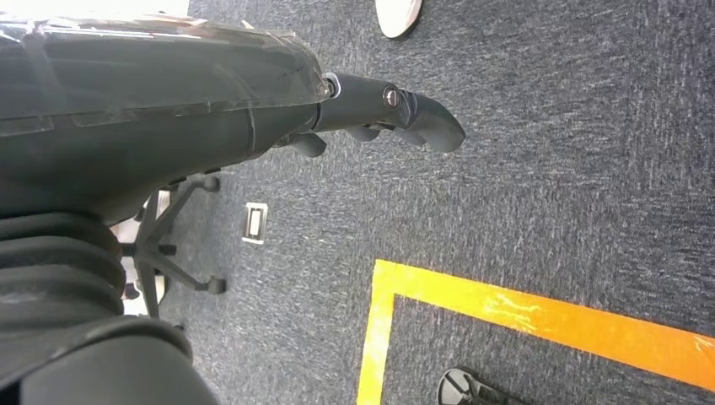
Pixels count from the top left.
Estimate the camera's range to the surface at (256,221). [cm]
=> 104.4
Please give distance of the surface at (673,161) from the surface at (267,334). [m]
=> 0.894
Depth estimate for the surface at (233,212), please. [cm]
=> 114.2
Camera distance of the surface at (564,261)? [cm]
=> 51.0
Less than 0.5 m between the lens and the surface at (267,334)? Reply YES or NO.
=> NO.
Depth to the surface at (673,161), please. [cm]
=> 44.7
